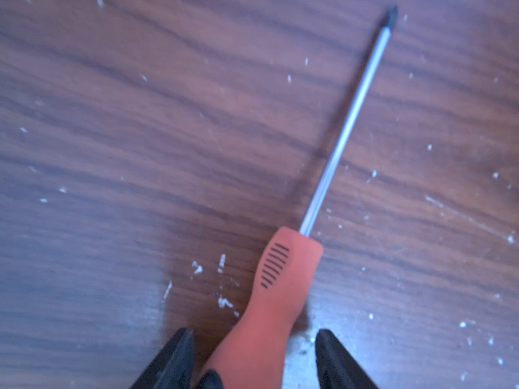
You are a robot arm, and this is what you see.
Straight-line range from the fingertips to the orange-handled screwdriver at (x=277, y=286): 30 millimetres.
